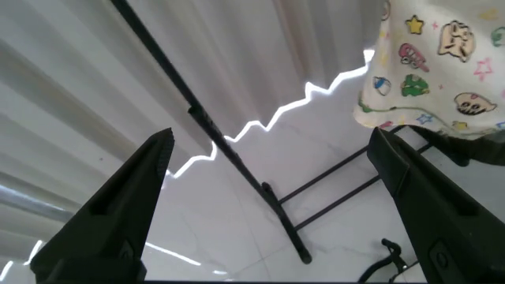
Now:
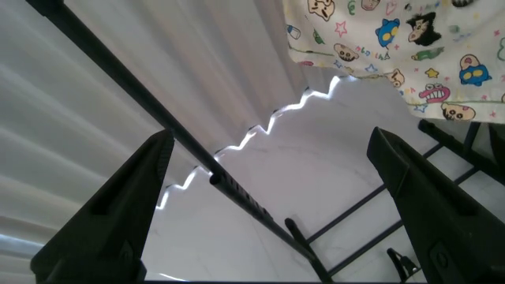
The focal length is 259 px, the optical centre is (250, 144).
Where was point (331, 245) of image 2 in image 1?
[300, 206]
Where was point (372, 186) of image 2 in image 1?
[340, 157]
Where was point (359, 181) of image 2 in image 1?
[330, 152]
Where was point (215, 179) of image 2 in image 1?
[192, 109]
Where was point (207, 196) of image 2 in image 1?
[194, 161]
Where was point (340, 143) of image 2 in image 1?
[318, 119]
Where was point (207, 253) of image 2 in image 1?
[190, 210]
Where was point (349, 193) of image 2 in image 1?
[320, 163]
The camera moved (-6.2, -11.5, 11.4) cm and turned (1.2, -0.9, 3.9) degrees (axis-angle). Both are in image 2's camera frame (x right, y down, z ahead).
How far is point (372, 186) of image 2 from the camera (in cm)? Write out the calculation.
Same point in image 1: (340, 157)
Lens distortion: small
With the camera's turn undone = (340, 157) rotated by (-1.2, 0.9, -3.9) degrees = (346, 156)
Disparity in y = 156 - 186 = -30 px
Pixels from centre = 156 - 144 = 12 px
Depth = (focal length * move down - pixels from centre * move ahead) / disparity = (259 * (-11.5) - 12 * 11.4) / (-30) = (-2978.5 - 136.8) / (-30) = -3115.3 / (-30) = 103.8 cm
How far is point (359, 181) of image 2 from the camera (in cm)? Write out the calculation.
Same point in image 1: (330, 152)
Lens distortion: small
With the camera's turn undone = (330, 152) rotated by (-1.2, 0.9, -3.9) degrees = (335, 152)
Disparity in y = 152 - 181 = -29 px
Pixels from centre = 152 - 144 = 8 px
Depth = (focal length * move down - pixels from centre * move ahead) / disparity = (259 * (-11.5) - 8 * 11.4) / (-29) = (-2978.5 - 91.2) / (-29) = -3069.7 / (-29) = 105.9 cm
